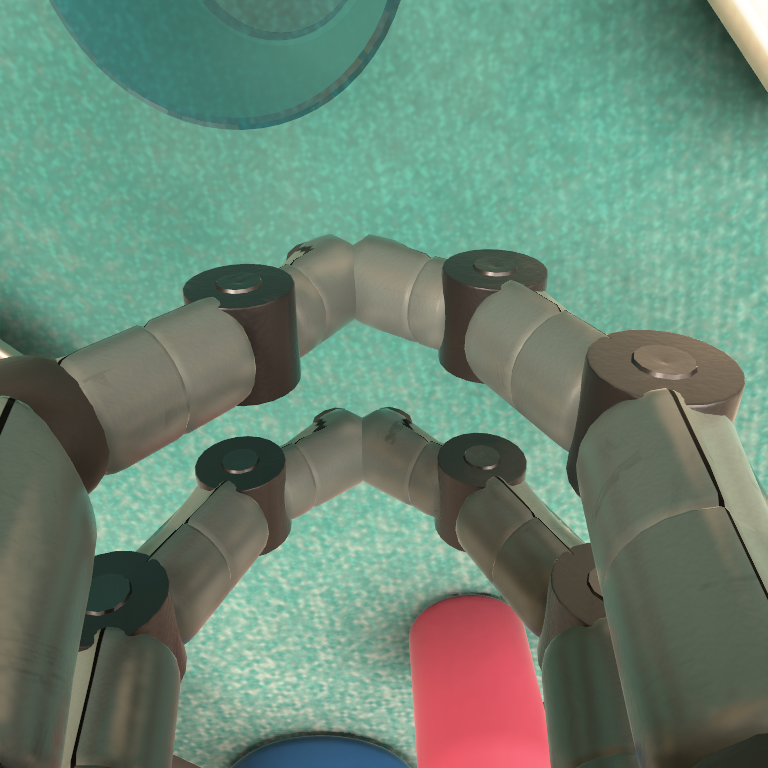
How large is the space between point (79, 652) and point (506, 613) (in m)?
0.235

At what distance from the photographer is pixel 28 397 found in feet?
0.252

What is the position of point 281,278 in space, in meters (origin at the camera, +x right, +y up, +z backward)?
(-0.015, 0.016, -0.104)

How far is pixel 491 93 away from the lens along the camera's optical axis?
19.8cm

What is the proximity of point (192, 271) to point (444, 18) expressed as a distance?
10.5 cm

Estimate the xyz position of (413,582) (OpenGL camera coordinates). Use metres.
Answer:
(0.013, -0.085, -0.301)

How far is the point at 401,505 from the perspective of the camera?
278mm

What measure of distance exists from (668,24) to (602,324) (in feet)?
0.297

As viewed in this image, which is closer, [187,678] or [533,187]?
[533,187]

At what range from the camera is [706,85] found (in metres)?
0.198

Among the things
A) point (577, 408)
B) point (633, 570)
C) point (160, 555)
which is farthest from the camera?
point (160, 555)

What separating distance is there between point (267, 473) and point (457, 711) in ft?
0.582

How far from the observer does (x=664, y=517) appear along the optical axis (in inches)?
2.44

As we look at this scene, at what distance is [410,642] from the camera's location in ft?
1.008

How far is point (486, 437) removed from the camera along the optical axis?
133 mm

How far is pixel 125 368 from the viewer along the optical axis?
85 mm

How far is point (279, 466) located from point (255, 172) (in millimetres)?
115

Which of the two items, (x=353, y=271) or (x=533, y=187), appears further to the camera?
(x=533, y=187)

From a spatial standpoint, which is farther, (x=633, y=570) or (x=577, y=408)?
(x=577, y=408)

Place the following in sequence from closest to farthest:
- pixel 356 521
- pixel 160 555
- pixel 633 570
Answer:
pixel 633 570
pixel 160 555
pixel 356 521

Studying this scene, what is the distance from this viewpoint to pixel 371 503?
0.277 meters

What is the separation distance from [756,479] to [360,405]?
18.3cm

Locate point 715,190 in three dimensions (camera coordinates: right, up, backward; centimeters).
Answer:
(10.1, 5.9, -21.4)
